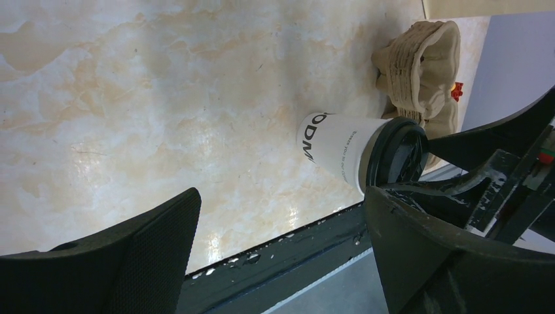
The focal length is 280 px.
Query: The black lid located at (399, 150): still ahead of the fingertips after they advance 140 mm in the direction they face? Answer in JSON.
Result: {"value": false}
Query: is the black lid located at (399, 150) left of the jaws
Answer in JSON.
Result: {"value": false}
